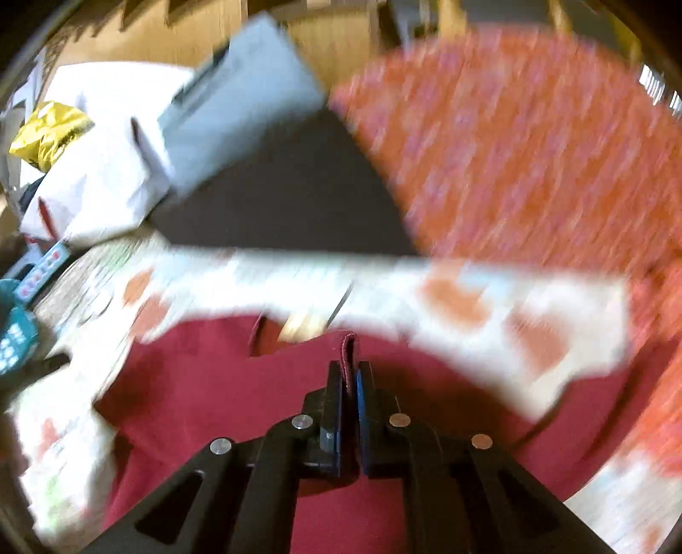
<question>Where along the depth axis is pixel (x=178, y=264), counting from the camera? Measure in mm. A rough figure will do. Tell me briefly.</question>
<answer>About 409 millimeters.</answer>
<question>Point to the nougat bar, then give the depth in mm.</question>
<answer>This image doesn't seem to have a nougat bar in it.</answer>
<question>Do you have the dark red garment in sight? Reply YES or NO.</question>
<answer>YES</answer>
